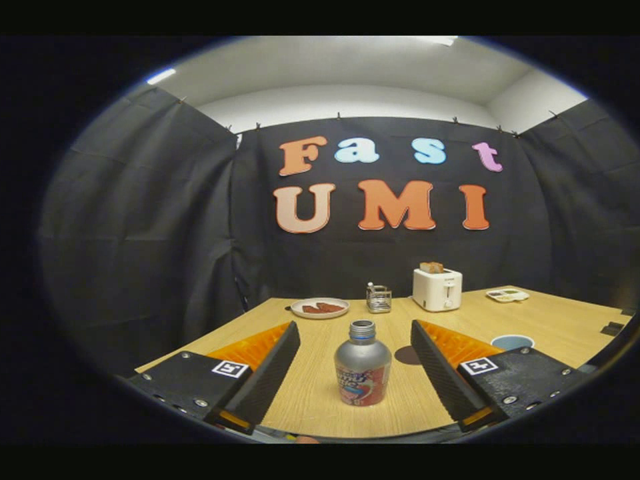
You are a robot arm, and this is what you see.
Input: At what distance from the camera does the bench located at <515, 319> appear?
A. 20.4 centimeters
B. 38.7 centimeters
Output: B.
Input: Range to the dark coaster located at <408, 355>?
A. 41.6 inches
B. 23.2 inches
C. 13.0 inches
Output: C.
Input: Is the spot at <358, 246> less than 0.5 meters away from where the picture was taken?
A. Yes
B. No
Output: B.
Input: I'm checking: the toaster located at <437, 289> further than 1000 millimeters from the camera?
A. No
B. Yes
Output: A.
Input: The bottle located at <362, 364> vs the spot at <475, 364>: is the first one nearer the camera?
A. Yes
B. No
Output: B.
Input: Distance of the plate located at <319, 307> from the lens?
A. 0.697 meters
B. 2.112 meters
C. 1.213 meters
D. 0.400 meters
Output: A.
